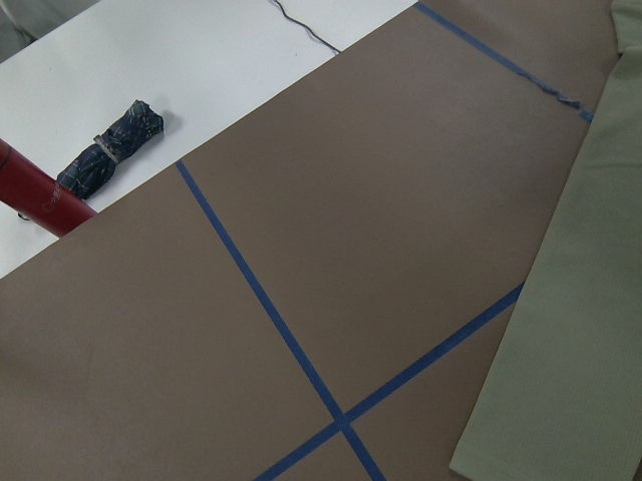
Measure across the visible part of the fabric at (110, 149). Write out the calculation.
Actual size ≈ 4.1 cm
Opposite edges: (98, 136), (120, 161)
Apparent size = √((120 - 98)² + (161 - 136)²) = 33 px
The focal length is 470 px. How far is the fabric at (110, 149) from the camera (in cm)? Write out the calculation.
Distance = focal length × actual size / apparent size = 470 × 4.1 / 33 = 58.4 cm
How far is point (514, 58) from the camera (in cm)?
45.5
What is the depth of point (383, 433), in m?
0.35
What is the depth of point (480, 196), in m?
0.41
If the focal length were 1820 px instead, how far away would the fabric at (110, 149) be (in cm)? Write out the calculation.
Distance = focal length × actual size / apparent size = 1820 × 4.1 / 33 = 226.1 cm
